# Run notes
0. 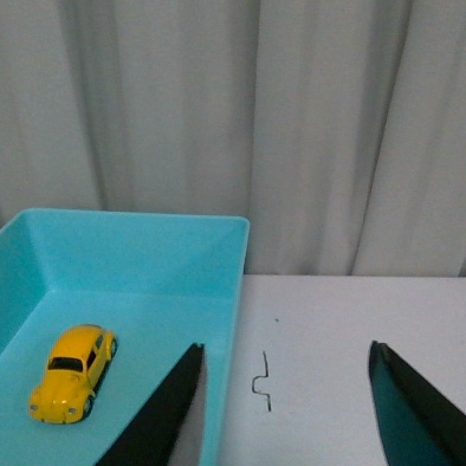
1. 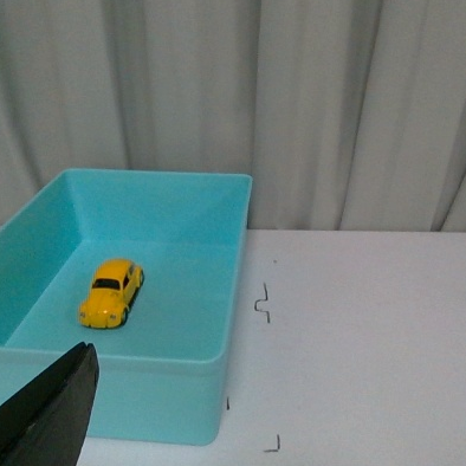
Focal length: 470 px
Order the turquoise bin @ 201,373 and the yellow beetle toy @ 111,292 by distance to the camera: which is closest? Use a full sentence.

Between the yellow beetle toy @ 111,292 and the turquoise bin @ 201,373, the nearer to the camera turns out to be the turquoise bin.

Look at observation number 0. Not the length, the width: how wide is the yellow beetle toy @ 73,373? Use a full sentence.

The real-world width of the yellow beetle toy @ 73,373 is close to 1.8 inches.

